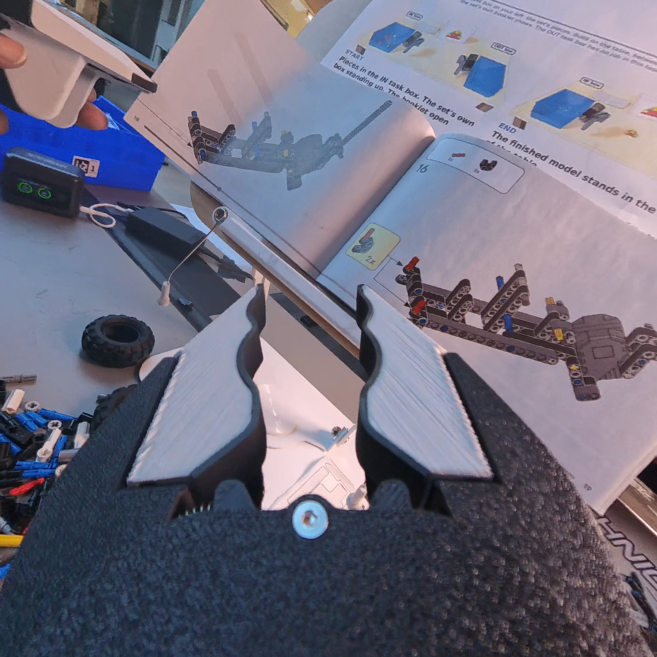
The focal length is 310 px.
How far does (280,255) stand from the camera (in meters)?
0.210

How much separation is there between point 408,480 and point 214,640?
0.042 m

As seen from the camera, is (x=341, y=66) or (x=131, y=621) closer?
(x=131, y=621)

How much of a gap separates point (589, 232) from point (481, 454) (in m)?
0.168

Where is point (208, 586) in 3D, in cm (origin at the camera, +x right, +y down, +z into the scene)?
(-1.7, 3.7, 4.5)

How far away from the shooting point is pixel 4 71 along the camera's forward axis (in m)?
0.169

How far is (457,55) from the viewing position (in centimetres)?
21.5

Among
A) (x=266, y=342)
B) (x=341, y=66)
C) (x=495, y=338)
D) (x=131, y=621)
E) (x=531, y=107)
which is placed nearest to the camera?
(x=131, y=621)

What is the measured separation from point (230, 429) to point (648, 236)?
0.223 meters

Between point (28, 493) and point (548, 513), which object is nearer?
point (548, 513)

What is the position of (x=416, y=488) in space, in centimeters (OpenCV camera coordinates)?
(1.8, 3.3, 6.7)

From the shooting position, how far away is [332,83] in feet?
0.736

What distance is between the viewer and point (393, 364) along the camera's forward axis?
0.092 meters

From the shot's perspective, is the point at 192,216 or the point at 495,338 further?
the point at 192,216

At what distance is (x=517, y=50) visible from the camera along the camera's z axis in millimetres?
208

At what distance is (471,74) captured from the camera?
0.211 meters

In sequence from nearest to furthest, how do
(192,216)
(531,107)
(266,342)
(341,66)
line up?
1. (531,107)
2. (341,66)
3. (266,342)
4. (192,216)

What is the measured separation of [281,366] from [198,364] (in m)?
0.301

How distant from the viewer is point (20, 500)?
0.172 metres

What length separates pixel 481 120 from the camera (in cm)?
20.4

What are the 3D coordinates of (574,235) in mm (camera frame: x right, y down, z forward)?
(131, -51, 173)

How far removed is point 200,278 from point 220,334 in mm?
399

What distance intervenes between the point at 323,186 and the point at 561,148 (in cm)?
14.4
